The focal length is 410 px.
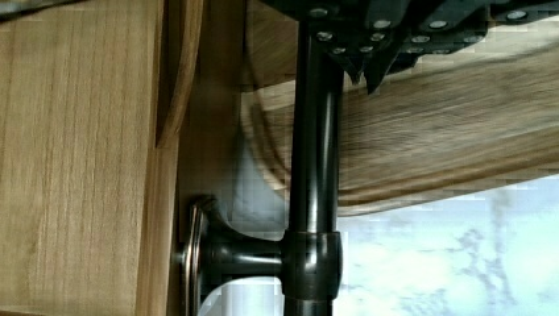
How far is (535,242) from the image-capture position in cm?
24.2

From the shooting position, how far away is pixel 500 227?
24.5cm

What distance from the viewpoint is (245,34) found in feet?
0.835

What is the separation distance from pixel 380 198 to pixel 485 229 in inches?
2.64

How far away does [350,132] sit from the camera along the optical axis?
24.5cm

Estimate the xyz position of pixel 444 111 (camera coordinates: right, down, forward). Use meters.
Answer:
(0.093, -0.025, 0.239)

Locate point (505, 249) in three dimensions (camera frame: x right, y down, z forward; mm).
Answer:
(131, 57, 244)

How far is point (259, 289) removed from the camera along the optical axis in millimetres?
258

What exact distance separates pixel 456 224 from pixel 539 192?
51 mm

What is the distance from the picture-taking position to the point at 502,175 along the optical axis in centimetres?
23.3

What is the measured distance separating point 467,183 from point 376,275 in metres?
0.078

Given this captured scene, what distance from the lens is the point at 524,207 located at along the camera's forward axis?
24.3 cm

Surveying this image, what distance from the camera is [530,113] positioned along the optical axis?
233mm

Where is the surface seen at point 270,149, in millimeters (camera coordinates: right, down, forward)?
(-9, -3, 249)

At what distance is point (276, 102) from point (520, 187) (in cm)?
15.5

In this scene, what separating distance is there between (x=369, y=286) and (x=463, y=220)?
70 millimetres

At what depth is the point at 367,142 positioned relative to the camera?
0.244 meters

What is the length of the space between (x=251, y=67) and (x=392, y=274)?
15.5 cm
